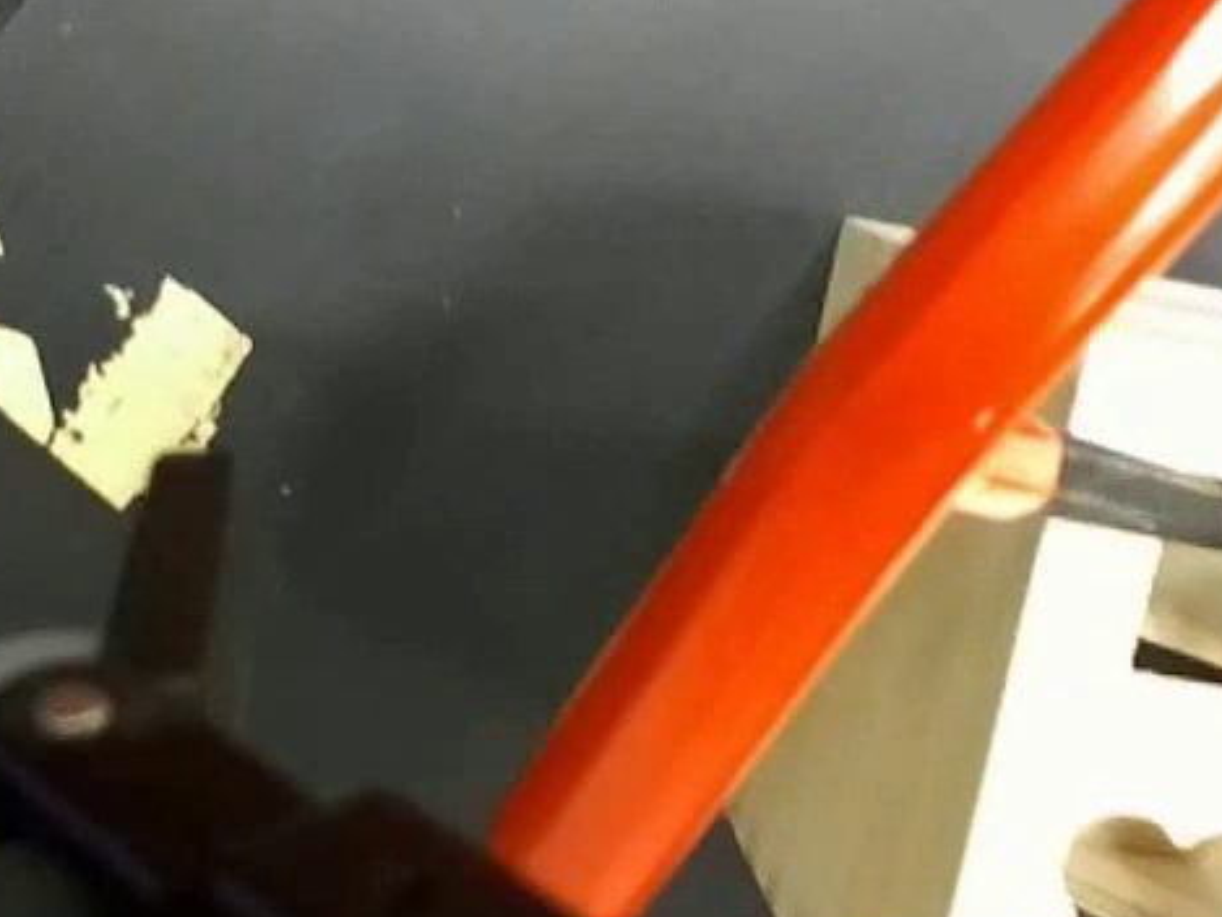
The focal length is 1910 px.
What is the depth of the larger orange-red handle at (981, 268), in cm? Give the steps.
Actual size ≈ 1.9 cm
Endpoints: (928, 221), (1080, 355)
Size in pixels = √((1080 − 928)² + (355 − 221)²) = 203 px
Depth = focal length × actual size ÷ size in pixels = 1910 × 1.9 ÷ 203 = 17.9 cm
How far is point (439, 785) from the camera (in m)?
0.447
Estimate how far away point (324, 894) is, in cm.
9.1
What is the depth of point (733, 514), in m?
0.192
